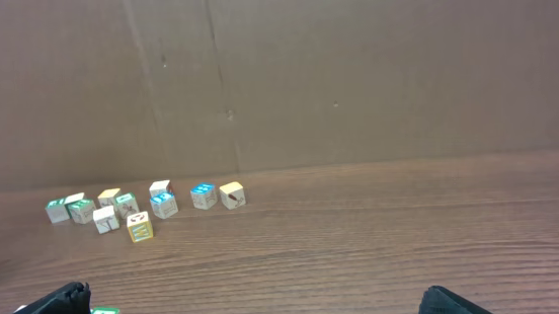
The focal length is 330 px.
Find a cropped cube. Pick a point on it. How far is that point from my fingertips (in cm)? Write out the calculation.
Where the fingertips would meet: pixel (262, 301), depth ≈ 9.5 cm
Cropped cube: pixel (231, 191), depth ≈ 51.6 cm
Ahead = object depth - fingertip depth = 51.6 - 9.5 = 42.1 cm
Right of the fingertips ≈ -5.0 cm
Down from the fingertips ≈ -1.8 cm
Distance = √(ahead² + right² + down²) = √(42.1² + (-5.0)² + (-1.8)²) = 42.4 cm
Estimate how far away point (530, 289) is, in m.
0.30
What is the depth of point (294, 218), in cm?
47.5
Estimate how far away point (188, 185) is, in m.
0.64
